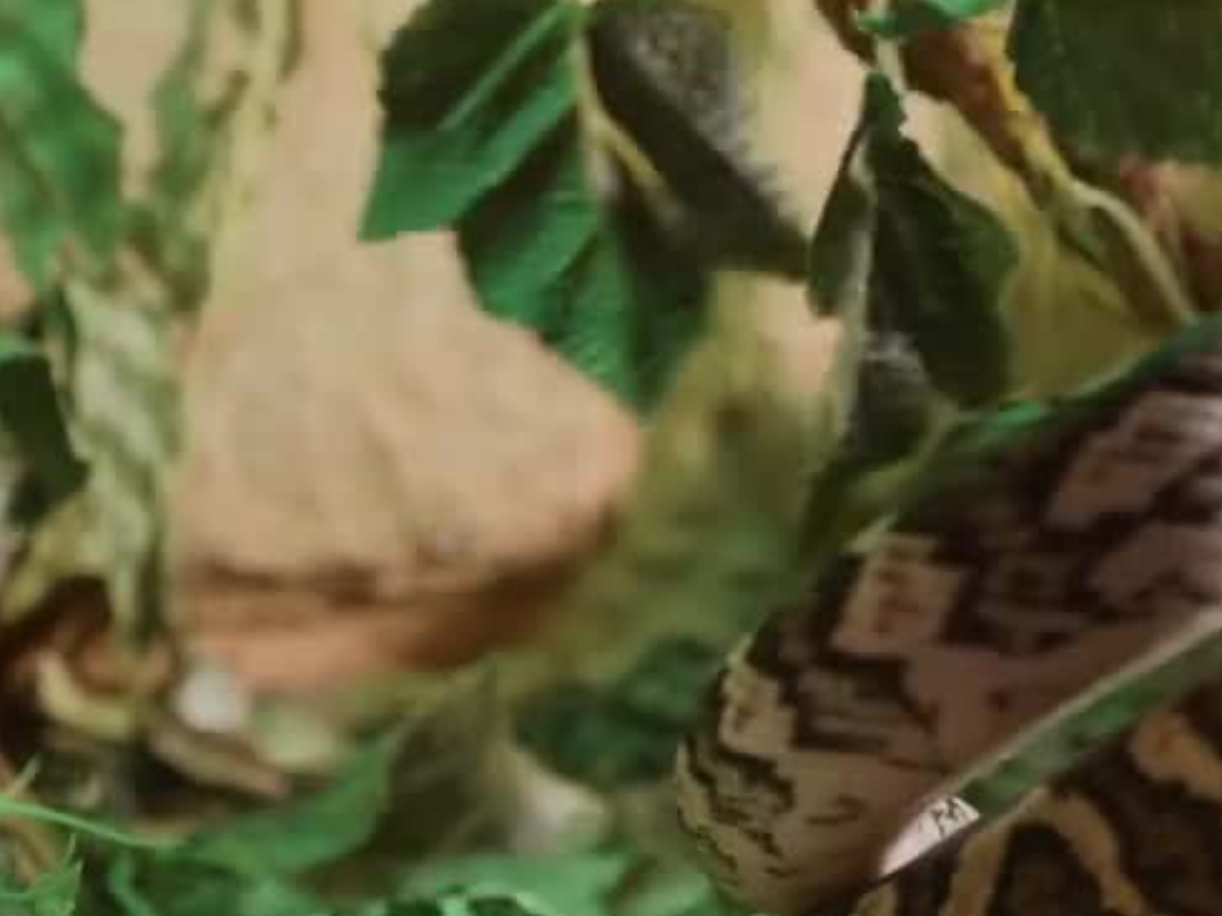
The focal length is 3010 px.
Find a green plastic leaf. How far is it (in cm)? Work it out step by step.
Location: (899, 312)
Edge pixels: (859, 523), (899, 94)
Span in pixels = √((899 - 859)² + (523 - 94)²) = 431 px
Physical span ≈ 7.0 cm
Depth = focal length · physical span / span in pixels = 3010 · 7.0 / 431 = 48.9 cm
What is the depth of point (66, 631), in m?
0.617
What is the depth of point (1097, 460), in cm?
33.2
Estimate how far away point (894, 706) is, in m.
0.348
